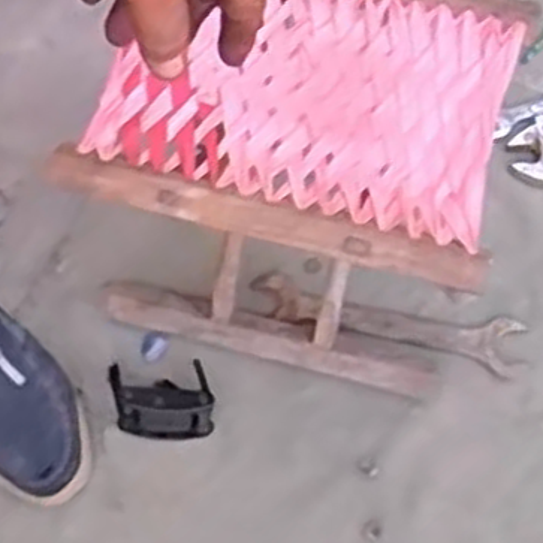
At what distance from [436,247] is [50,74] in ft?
1.84

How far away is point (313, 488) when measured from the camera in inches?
37.61

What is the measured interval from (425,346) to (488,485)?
0.452 feet

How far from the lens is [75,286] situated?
1.03 metres

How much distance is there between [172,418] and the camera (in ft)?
3.15

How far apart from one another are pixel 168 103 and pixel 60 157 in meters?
0.09

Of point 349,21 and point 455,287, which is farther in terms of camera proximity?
point 349,21

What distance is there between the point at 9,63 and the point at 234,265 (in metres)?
0.36

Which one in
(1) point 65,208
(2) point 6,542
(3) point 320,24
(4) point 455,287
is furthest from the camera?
(1) point 65,208

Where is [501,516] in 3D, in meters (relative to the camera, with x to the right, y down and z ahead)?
(0.205, 0.218, 0.938)

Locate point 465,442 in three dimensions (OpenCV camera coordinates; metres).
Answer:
(0.178, 0.156, 0.961)

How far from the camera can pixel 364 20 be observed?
808 millimetres

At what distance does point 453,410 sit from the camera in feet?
3.19

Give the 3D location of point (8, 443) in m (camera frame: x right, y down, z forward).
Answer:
(-0.228, 0.148, 0.937)

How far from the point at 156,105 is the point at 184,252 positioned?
27.1 centimetres

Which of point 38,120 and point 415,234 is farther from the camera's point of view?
point 38,120

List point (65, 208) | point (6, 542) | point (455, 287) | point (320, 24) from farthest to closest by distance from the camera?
1. point (65, 208)
2. point (6, 542)
3. point (320, 24)
4. point (455, 287)

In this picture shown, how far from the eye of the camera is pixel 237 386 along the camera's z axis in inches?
38.94

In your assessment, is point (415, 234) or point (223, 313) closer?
point (415, 234)

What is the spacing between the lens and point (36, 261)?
1043 millimetres

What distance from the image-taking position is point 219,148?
0.76 meters

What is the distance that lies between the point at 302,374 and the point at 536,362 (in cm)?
22.0

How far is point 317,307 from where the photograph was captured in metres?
1.01
